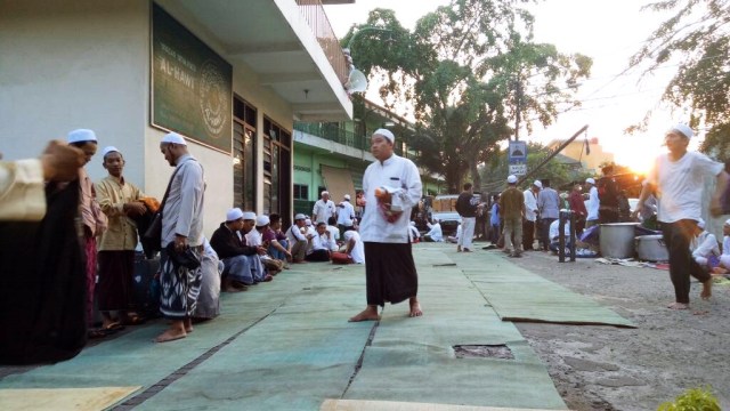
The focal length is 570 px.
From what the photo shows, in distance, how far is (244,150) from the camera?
9.91 metres

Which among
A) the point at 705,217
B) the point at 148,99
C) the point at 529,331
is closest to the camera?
the point at 529,331

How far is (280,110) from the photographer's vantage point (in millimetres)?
12281

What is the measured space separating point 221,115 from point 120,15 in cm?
255

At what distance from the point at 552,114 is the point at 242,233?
22.2 metres

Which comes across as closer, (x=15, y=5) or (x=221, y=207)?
(x=15, y=5)

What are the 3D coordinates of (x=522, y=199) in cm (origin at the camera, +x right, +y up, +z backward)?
(324, 13, -1177)

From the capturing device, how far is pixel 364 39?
83.6ft

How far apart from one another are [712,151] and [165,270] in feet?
41.3

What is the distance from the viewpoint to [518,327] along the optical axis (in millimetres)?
4301

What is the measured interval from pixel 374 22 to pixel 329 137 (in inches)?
217

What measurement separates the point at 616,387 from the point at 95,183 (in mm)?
4308

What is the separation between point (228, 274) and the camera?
700 centimetres

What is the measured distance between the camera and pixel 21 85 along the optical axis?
6066 millimetres

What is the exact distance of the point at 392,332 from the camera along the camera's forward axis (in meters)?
4.07

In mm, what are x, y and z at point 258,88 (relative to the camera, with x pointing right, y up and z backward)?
(-1967, 2156, -10578)

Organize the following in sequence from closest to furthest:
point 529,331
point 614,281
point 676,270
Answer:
point 529,331
point 676,270
point 614,281

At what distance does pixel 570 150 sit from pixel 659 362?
7465 centimetres

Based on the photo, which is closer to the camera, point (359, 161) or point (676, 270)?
point (676, 270)

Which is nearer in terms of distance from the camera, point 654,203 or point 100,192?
point 100,192

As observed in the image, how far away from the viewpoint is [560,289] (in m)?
6.37

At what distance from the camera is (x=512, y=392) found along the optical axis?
270cm

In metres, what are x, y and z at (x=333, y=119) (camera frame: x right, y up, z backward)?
(-0.77, 2.11, -14.05)
